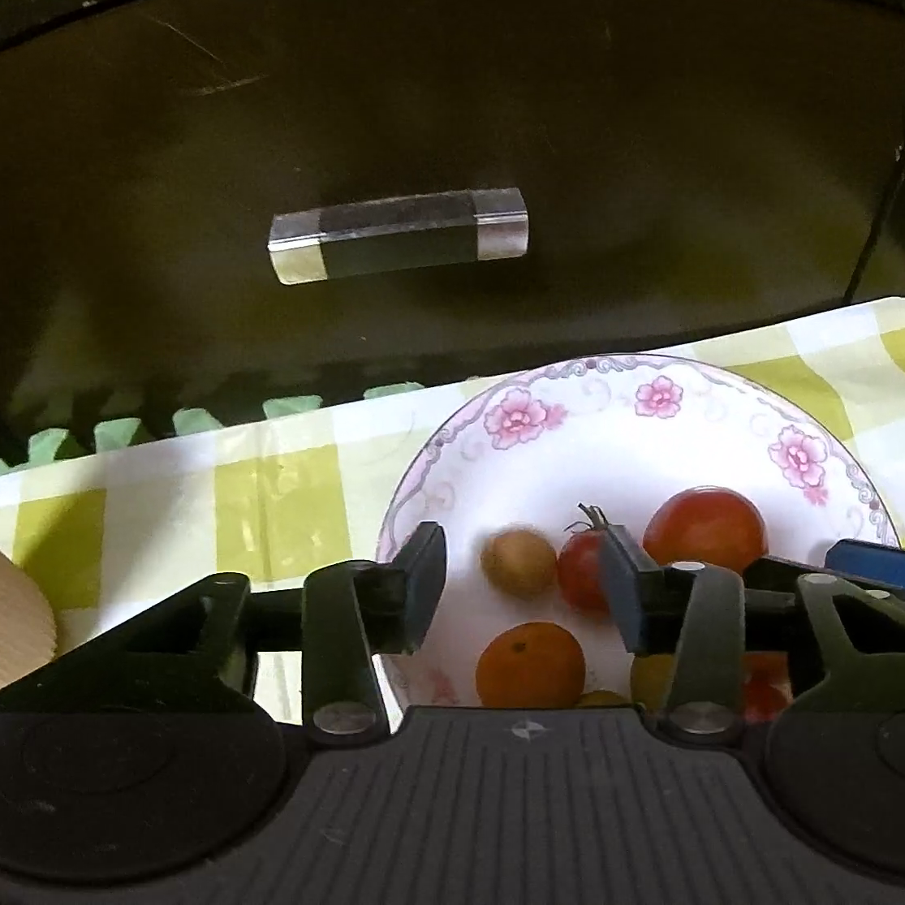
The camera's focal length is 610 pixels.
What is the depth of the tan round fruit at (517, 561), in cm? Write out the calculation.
True span ≈ 2.5 cm
Endpoints: (517, 527), (517, 598)
Span in pixels = 598 − 527 = 71 px
Depth = focal length × true span / span in pixels = 610 × 2.5 / 71 = 21.5 cm
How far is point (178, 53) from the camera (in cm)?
14.6
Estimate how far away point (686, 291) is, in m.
0.270
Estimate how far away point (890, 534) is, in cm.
19.2
